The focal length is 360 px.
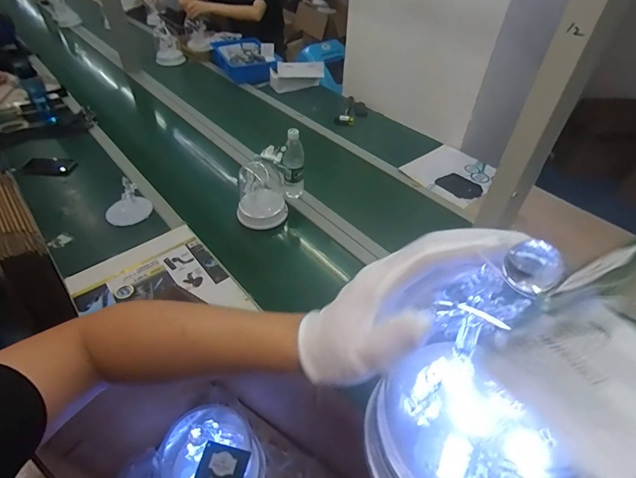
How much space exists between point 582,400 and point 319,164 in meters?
1.849

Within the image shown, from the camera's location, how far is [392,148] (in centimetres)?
167.0

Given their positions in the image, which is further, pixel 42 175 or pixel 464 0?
pixel 464 0

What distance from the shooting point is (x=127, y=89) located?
2.313m

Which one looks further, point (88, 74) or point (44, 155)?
point (88, 74)

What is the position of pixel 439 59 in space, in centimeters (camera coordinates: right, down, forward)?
(57.3, -84.5, 170.6)

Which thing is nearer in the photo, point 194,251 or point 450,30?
point 194,251

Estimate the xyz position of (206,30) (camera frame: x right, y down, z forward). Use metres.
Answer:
(-0.660, -1.228, 2.135)

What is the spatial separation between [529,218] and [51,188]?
5.090ft

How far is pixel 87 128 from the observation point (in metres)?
1.459

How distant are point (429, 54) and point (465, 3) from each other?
0.238m

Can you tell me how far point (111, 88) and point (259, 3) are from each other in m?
1.043

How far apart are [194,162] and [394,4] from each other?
1.050 meters

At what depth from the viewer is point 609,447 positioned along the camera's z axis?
136 mm

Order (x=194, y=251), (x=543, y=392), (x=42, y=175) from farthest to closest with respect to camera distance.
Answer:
(x=42, y=175), (x=194, y=251), (x=543, y=392)

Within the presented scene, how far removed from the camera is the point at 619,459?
0.438 ft

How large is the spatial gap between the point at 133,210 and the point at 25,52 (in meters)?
1.705

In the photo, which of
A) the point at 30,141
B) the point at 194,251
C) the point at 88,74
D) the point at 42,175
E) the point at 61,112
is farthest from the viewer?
the point at 88,74

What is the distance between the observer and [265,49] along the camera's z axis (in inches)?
73.95

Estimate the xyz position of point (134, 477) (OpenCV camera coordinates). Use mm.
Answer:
(-262, 341, 518)

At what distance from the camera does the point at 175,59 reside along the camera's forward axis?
200.7cm

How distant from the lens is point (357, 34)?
61.95 inches

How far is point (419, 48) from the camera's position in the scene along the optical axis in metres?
1.660
